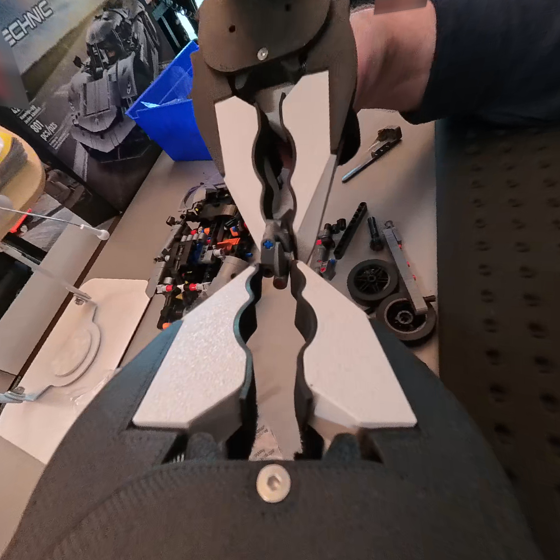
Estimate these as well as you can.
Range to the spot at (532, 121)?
approximately 10.0 in
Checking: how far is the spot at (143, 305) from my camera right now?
approximately 13.7 in
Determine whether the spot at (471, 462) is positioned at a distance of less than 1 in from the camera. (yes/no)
no
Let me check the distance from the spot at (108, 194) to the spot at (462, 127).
approximately 20.8 in
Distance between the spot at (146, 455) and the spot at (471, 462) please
approximately 2.6 in
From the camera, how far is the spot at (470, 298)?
approximately 7.6 in
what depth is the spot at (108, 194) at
approximately 19.3 in
